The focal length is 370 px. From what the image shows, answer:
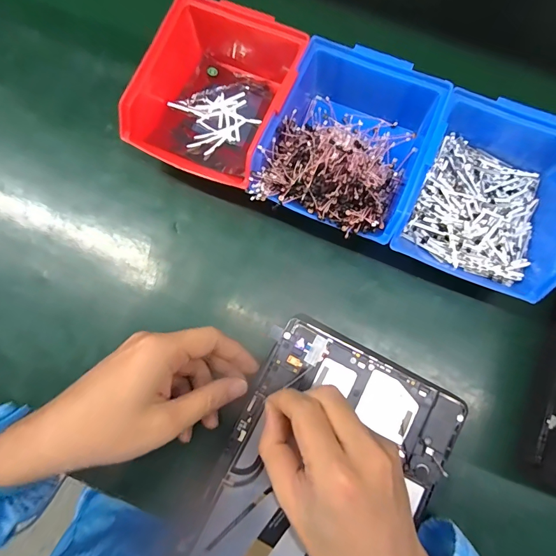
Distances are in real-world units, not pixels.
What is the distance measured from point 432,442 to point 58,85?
47.1cm

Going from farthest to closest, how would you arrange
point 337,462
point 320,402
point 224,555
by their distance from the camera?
point 224,555 > point 320,402 > point 337,462

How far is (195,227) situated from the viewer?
346 mm

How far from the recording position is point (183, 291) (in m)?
0.33

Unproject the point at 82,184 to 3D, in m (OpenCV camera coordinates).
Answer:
(-0.180, -0.087, 0.352)

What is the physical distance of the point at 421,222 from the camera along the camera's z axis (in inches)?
12.38

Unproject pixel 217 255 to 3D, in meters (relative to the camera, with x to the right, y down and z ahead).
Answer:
(-0.055, -0.020, 0.342)

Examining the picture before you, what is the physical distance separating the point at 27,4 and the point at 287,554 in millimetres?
574

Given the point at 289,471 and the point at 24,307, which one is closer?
the point at 289,471

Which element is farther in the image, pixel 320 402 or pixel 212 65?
pixel 212 65

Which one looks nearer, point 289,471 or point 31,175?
point 289,471

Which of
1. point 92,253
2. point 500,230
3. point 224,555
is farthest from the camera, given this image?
point 92,253

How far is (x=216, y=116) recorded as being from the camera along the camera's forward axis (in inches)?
13.79

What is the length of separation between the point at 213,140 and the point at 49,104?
179 mm

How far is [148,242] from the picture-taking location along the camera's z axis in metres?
0.34

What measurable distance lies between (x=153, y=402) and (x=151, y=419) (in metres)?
0.01

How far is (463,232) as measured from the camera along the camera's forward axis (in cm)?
30.7

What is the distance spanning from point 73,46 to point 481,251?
44.2cm

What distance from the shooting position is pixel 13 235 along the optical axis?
13.62 inches

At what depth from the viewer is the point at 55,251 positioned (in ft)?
1.12

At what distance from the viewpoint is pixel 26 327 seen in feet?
1.08

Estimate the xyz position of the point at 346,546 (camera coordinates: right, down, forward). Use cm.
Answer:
(3.8, 14.9, 20.6)

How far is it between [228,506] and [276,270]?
189 mm
